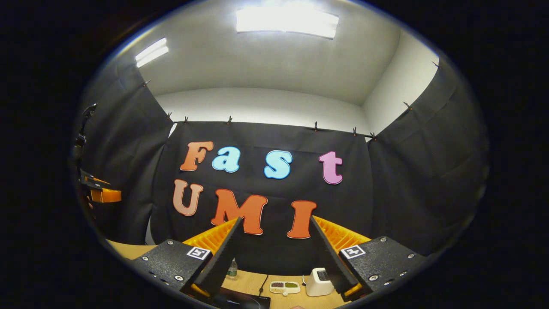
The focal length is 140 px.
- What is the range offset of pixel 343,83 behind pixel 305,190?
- by 35.7 inches
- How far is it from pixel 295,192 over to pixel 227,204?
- approx 14.9 inches
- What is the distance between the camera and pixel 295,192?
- Close to 28.2 inches.
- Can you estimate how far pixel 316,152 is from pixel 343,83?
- Roughly 71.9 inches.
